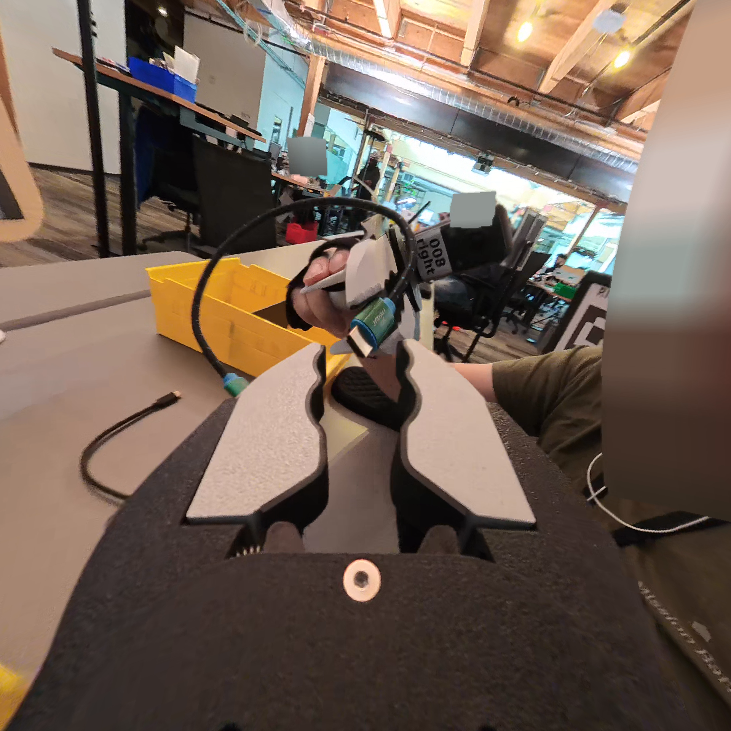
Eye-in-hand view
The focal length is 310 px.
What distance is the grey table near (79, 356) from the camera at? 15.4 in
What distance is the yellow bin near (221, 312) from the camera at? 16.9 in
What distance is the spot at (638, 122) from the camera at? 173.9 in
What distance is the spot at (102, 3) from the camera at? 145.7 in
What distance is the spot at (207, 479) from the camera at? 2.7 in
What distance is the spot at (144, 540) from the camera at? 2.3 in
